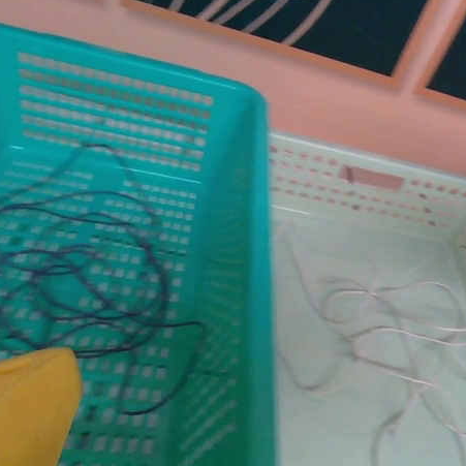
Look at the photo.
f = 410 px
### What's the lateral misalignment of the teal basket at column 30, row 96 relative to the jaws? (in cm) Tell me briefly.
Should be 22.1 centimeters to the left.

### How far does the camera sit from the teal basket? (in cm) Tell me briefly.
Roughly 36.1 centimeters from the viewpoint.

